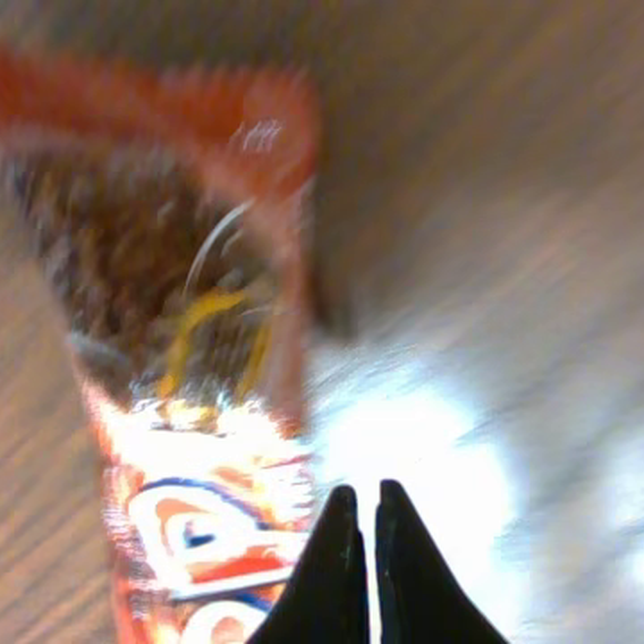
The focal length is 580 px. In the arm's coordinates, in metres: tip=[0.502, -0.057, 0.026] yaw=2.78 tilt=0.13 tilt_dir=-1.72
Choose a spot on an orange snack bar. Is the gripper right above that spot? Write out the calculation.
Orange snack bar: pixel (188, 358)
Where the gripper would land: (357, 435)
Error right in the picture ~ -0.028 m
Error up in the picture ~ 0.026 m
Picture right, in the arm's axes = (cos(yaw), sin(yaw)) = (cos(2.78), sin(2.78)) = (-0.935, 0.354)
Picture up, in the arm's axes = (-sin(yaw), cos(yaw)) = (-0.354, -0.935)
Move = error right * picture right + error up * picture up = -0.028 * (-0.935, 0.354) + 0.026 * (-0.354, -0.935) = (0.017, -0.034) m
Goal = tip + move = (0.502, -0.057) + (0.017, -0.034) = (0.519, -0.091) m
Length of the move = sqrt(0.017**2 + (-0.034)**2) = 0.038 m
Lined up (within 0.02 m)? 0.038 >= 0.02, so no
